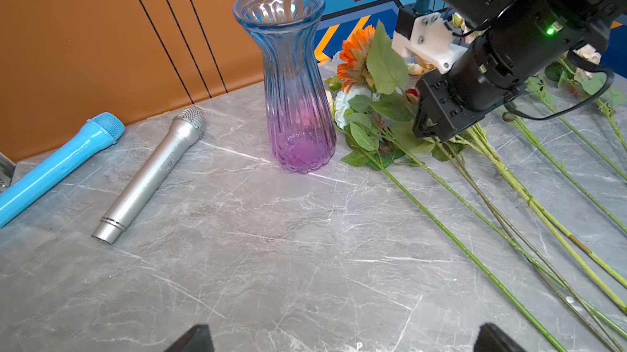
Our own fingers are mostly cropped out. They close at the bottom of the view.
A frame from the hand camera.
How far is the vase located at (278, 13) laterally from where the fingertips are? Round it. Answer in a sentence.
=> The sideways correction needed to align the end effector with the vase is 8 cm left.
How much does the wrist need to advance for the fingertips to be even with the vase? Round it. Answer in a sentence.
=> The along-axis distance from the fingertips to the vase works out to 32 cm.
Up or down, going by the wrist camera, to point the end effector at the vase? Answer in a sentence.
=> From the wrist cam's viewpoint, getting the tool on the vase means going up.
